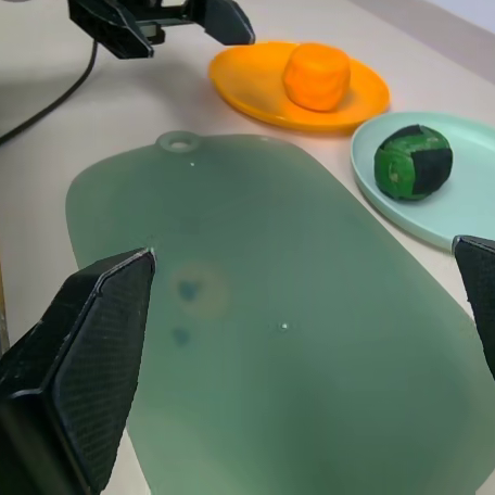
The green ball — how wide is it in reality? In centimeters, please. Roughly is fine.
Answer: 6
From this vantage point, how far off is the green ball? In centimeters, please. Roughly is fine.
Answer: 33
